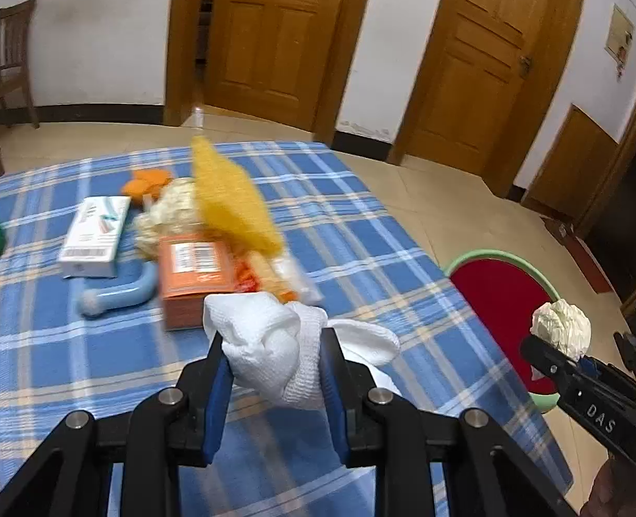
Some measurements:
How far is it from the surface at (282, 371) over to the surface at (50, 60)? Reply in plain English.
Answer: A string stretched from the surface at (282, 371) to the surface at (50, 60) would measure 2255 mm.
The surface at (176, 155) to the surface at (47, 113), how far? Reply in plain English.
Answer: The distance of the surface at (176, 155) from the surface at (47, 113) is about 2052 mm.
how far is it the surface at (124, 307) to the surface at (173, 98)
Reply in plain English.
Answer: distance from the surface at (124, 307) to the surface at (173, 98) is roughly 1742 mm
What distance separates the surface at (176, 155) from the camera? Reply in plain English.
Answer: The z-distance from the camera to the surface at (176, 155) is 368 mm.
